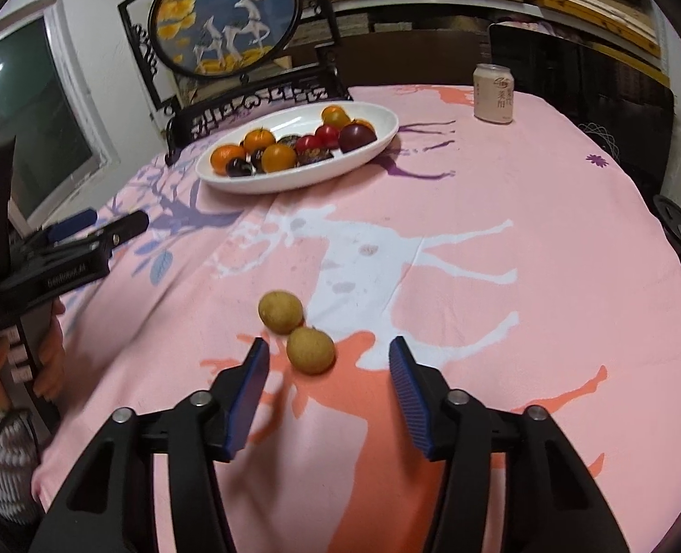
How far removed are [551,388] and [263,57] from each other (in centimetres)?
62.1

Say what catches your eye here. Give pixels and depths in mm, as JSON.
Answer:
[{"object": "pale drink can", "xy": [493, 92], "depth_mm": 297}, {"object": "white oval plate", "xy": [375, 144], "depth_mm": 242}, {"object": "pink tablecloth", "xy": [495, 257], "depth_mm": 172}]

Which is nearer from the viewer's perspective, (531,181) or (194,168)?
(531,181)

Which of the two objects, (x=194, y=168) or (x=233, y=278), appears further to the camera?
(x=194, y=168)

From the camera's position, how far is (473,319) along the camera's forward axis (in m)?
0.147

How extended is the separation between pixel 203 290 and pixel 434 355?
0.170m

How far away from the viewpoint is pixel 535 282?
152 mm

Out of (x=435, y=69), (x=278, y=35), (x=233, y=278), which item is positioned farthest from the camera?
(x=435, y=69)

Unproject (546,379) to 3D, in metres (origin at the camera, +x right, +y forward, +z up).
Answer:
(0.109, 0.112, -0.054)

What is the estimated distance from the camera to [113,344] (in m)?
0.177

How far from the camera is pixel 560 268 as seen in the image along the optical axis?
15.3 centimetres

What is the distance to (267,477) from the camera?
0.353 feet

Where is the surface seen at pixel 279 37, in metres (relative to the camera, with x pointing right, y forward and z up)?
(-0.110, 0.384, 0.455)

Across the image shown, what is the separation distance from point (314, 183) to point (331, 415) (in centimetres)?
19.9

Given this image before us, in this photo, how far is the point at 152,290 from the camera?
0.695 ft

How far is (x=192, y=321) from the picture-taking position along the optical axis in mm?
182

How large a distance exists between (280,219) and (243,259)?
51mm

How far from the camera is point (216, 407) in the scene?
71 mm
